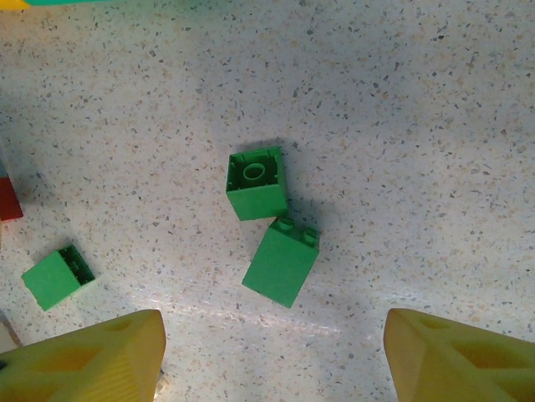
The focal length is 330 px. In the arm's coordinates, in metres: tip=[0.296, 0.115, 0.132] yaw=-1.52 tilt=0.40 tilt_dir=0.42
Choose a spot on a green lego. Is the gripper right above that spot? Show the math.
Green lego: at (285, 257)
Spot straight below the gripper: (297, 252)
Error right in the image ≈ -0.007 m
Error up in the image ≈ -0.003 m
Image right, in the arm's axes = (cos(yaw), sin(yaw)) = (cos(-1.52), sin(-1.52)) = (0.051, -0.999)
Image up, in the arm's axes = (-sin(yaw), cos(yaw)) = (0.999, 0.051)
Move = error right × image right + error up × image up = -0.007 × (0.051, -0.999) + (-0.003) × (0.999, 0.051) = (-0.003, 0.007) m
New position = tip + move = (0.296, 0.115) + (-0.003, 0.007) = (0.293, 0.122) m
Length of the move = √((-0.003)² + 0.007²) = 0.008 m
Lined up (within 0.02 m)? 0.008 < 0.02, so yes
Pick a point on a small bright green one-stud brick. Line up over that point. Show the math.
Small bright green one-stud brick: at (62, 272)
Spot straight below the gripper: (297, 252)
Error right in the image ≈ -0.166 m
Error up in the image ≈ -0.024 m
Image right, in the arm's axes = (cos(yaw), sin(yaw)) = (cos(-1.52), sin(-1.52)) = (0.051, -0.999)
Image up, in the arm's axes = (-sin(yaw), cos(yaw)) = (0.999, 0.051)
Move = error right × image right + error up × image up = -0.166 × (0.051, -0.999) + (-0.024) × (0.999, 0.051) = (-0.032, 0.165) m
New position = tip + move = (0.296, 0.115) + (-0.032, 0.165) = (0.264, 0.280) m
Length of the move = √((-0.032)² + 0.165²) = 0.168 m
Lined up before the move (within 0.02 m)? 0.168 ≥ 0.02, so no
